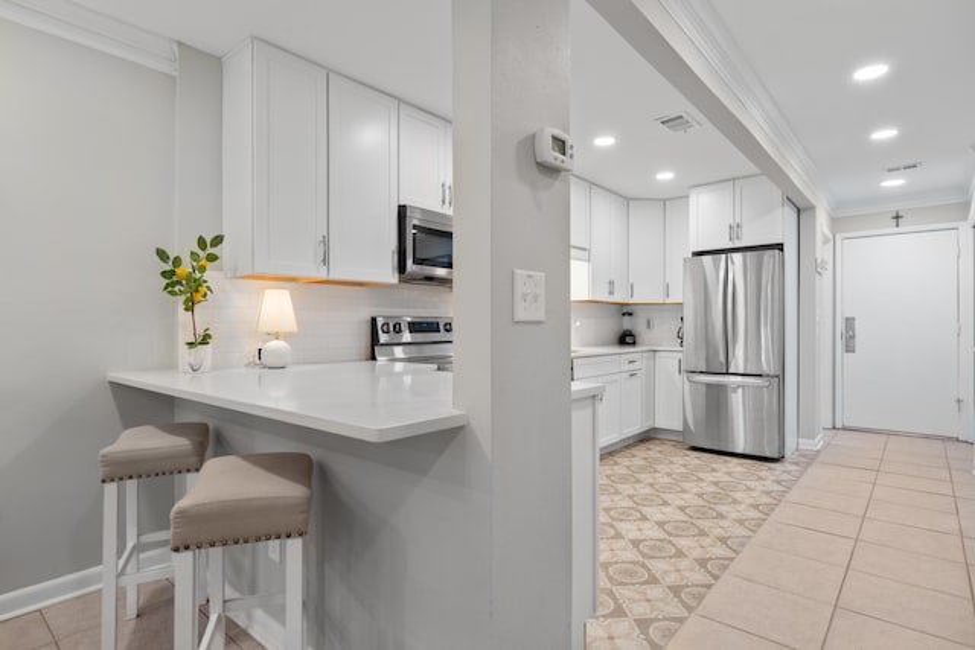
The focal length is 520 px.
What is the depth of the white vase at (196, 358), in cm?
224.6
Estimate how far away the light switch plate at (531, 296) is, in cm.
121.6
